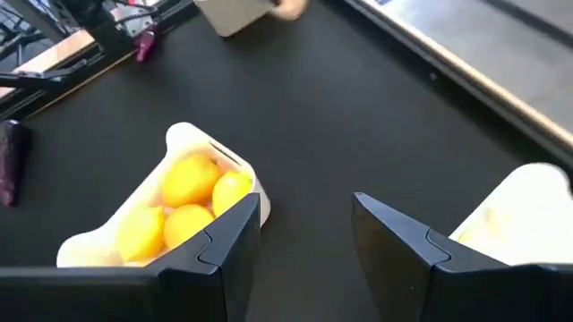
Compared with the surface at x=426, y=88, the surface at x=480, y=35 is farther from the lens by 100 centimeters.
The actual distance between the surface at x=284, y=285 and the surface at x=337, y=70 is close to 29 centimeters.
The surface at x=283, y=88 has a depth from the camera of 43 centimeters.
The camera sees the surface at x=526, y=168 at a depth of 22 centimeters.
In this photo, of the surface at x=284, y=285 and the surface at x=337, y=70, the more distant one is the surface at x=337, y=70.
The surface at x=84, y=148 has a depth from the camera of 48 centimeters.
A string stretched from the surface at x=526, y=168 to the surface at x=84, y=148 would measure 58 centimeters.
